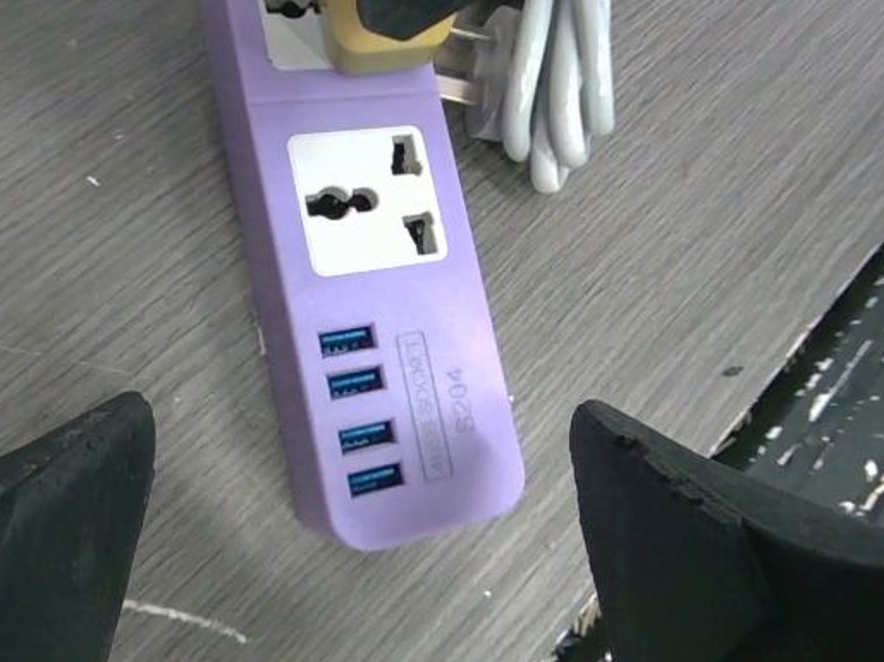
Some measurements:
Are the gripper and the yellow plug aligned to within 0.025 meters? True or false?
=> false
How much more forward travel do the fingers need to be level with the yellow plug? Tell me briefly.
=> 0.070 meters ahead.
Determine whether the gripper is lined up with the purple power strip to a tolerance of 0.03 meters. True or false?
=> true
